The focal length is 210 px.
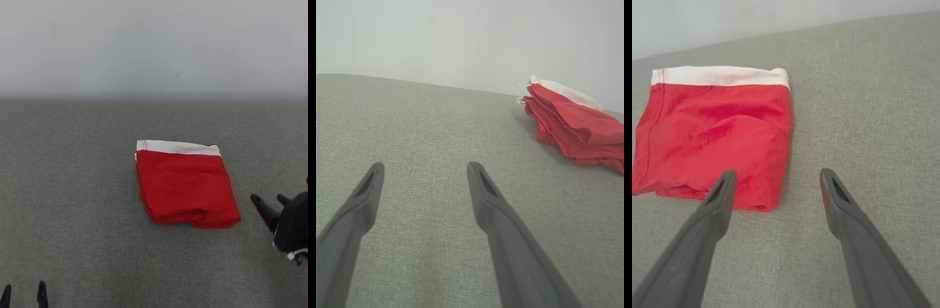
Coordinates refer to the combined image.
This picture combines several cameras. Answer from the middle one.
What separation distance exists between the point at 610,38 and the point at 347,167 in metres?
0.731

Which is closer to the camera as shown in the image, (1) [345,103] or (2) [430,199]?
(2) [430,199]

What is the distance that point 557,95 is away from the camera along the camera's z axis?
0.352 m

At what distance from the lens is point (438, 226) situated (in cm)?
19.3

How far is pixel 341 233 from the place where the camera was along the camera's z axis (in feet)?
0.197

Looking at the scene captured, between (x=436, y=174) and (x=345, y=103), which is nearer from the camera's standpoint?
(x=436, y=174)

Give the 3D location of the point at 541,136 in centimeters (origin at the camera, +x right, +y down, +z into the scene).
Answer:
(9.7, -2.4, 31.8)

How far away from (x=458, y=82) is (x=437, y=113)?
1.077 ft

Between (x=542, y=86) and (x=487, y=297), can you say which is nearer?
(x=487, y=297)

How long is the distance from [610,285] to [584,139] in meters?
0.148

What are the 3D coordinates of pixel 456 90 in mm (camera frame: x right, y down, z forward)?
(-30, -139, 460)

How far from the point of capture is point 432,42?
56.0cm

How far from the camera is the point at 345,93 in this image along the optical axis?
347 mm

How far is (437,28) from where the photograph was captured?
21.40 inches

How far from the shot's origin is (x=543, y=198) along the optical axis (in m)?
0.247

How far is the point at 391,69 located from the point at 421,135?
1.316 feet

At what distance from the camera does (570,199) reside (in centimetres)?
25.6
